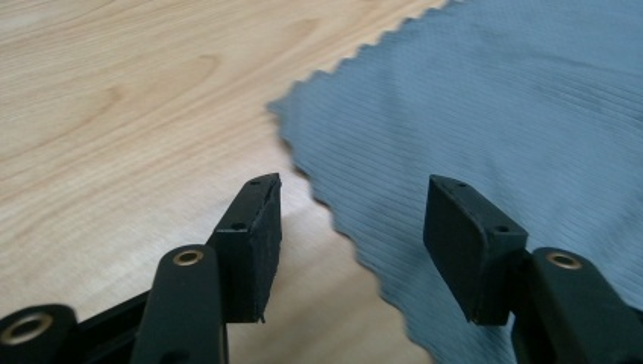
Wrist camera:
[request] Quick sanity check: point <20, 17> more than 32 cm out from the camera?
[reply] No
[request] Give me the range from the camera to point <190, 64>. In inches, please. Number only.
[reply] 5.6
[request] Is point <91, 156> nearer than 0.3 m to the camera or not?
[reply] Yes
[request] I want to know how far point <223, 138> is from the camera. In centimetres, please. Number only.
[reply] 12.7
